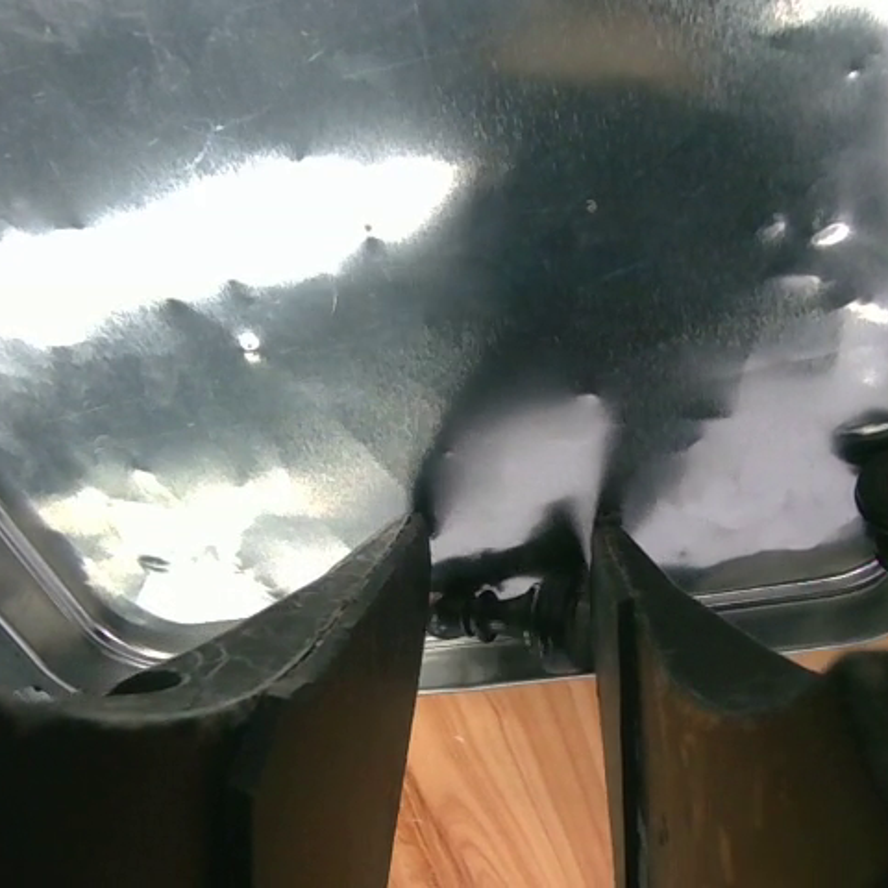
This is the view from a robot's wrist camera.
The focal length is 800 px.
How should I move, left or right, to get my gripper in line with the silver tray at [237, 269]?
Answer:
left
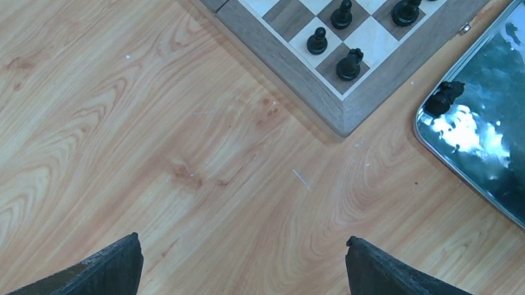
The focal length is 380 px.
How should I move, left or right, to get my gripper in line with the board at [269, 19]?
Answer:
right
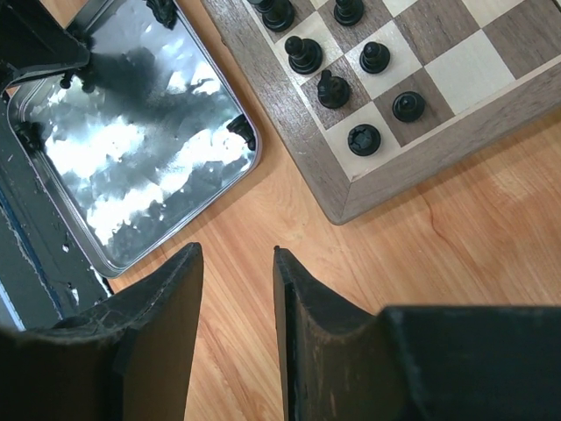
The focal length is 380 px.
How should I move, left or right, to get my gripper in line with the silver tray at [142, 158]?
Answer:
left
